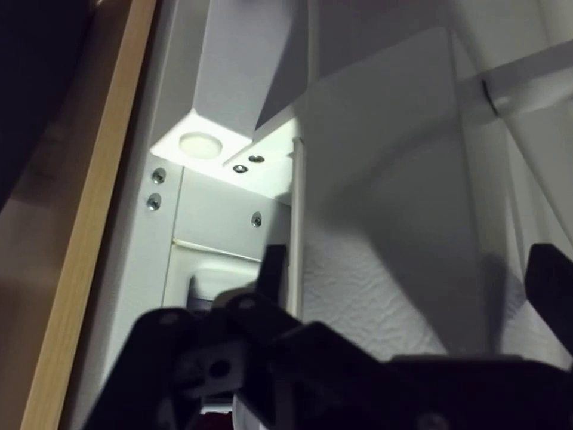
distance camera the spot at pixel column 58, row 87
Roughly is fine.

486 millimeters.

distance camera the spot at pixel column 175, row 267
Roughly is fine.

308 millimeters.

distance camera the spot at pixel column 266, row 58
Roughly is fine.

308 millimeters.

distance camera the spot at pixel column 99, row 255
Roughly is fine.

307 millimeters.

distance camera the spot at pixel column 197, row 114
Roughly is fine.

262 millimeters.

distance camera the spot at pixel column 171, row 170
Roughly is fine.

326 millimeters.

